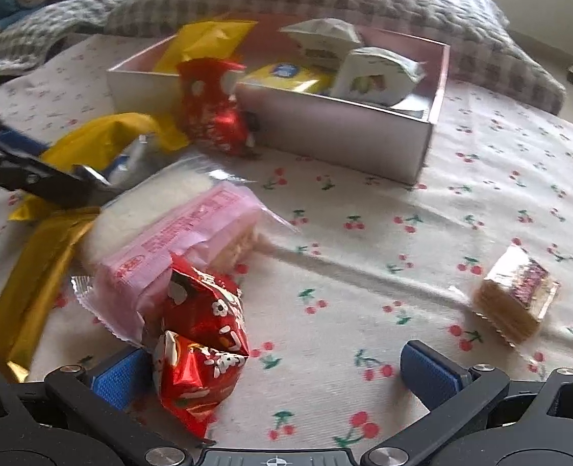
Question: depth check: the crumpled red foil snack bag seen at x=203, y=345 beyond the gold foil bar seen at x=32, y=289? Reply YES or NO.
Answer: NO

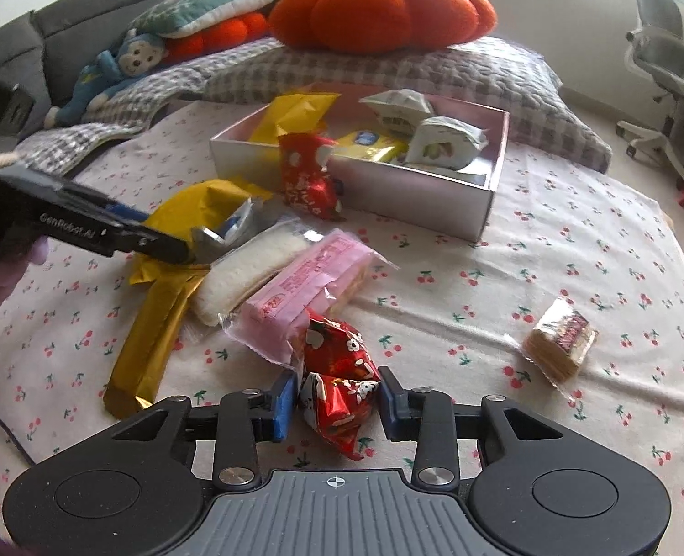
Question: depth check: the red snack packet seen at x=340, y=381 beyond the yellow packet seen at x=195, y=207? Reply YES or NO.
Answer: NO

